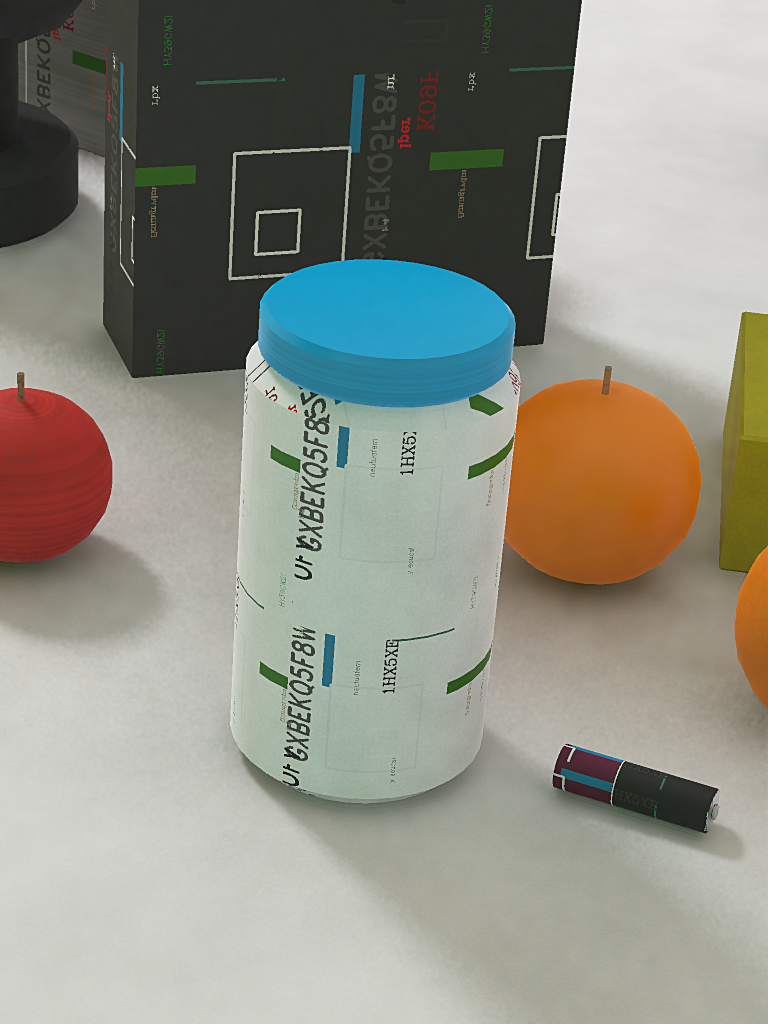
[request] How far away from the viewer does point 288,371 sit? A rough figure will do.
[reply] 65 centimeters
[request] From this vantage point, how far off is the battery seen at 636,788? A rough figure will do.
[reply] 70 centimeters
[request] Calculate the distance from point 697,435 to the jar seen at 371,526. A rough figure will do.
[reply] 32 centimeters
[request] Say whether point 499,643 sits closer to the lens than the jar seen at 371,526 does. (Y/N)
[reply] N
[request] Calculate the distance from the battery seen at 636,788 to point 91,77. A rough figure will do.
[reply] 60 centimeters
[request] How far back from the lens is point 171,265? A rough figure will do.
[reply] 94 centimeters
